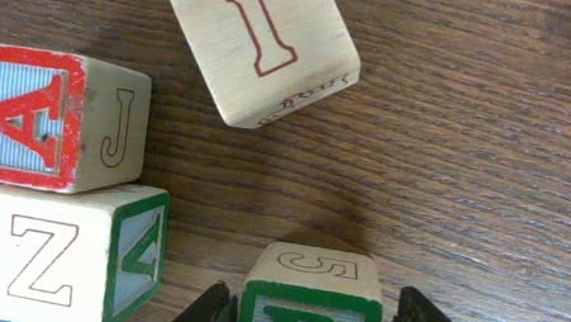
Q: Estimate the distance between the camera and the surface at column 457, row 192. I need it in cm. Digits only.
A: 11.0
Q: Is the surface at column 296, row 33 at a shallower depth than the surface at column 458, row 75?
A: Yes.
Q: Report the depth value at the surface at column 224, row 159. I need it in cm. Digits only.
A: 11.8
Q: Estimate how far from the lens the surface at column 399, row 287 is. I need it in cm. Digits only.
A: 11.4
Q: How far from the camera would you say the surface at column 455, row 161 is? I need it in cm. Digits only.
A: 11.0
